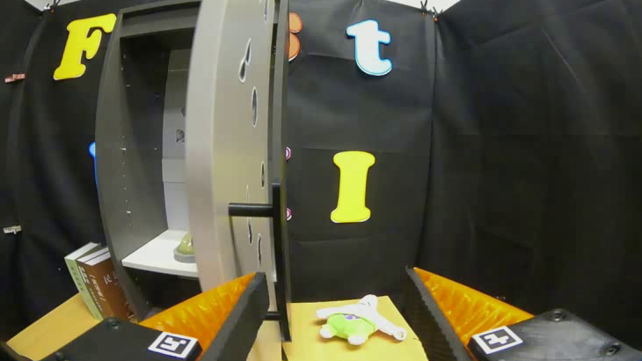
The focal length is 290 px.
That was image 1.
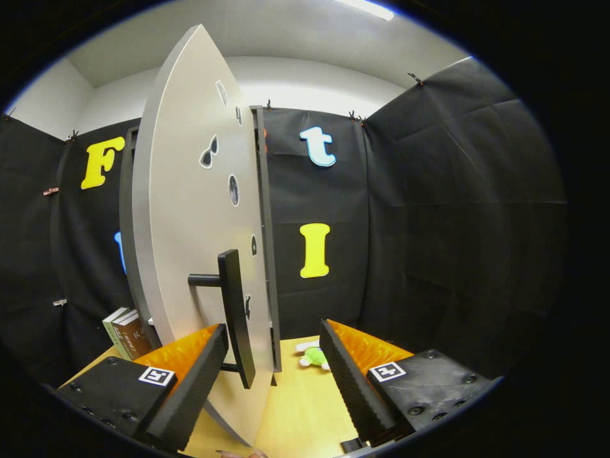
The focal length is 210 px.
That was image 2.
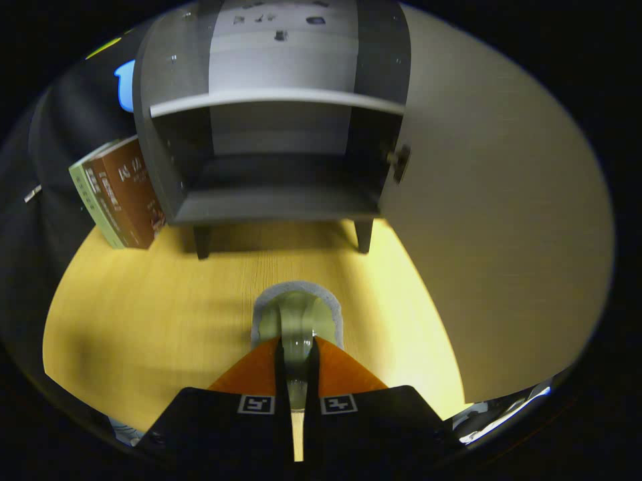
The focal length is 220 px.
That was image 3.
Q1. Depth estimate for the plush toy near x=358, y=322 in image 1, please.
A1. 68.0 centimeters

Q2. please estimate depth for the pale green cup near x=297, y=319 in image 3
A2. 13.5 centimeters

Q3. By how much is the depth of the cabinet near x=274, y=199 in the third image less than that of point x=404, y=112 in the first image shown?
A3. 69.8 centimeters

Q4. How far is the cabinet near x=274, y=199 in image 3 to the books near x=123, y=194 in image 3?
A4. 31.0 centimeters

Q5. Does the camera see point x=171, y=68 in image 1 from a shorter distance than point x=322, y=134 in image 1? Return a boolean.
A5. true

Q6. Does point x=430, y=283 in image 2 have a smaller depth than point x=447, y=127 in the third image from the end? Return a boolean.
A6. true

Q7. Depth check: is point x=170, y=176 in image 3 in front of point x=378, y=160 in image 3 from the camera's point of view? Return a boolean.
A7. true

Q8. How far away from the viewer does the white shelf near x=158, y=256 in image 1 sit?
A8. 56.3 centimeters

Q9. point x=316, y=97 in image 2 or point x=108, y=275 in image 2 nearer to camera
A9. point x=108, y=275 in image 2

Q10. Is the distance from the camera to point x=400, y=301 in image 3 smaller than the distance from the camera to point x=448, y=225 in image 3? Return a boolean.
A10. false

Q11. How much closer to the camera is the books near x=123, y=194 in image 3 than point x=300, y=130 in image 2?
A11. 71.4 centimeters

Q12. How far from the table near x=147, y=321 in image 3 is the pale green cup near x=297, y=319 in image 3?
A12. 31.2 centimeters

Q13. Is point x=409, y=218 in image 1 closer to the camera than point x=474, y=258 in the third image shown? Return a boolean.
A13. false

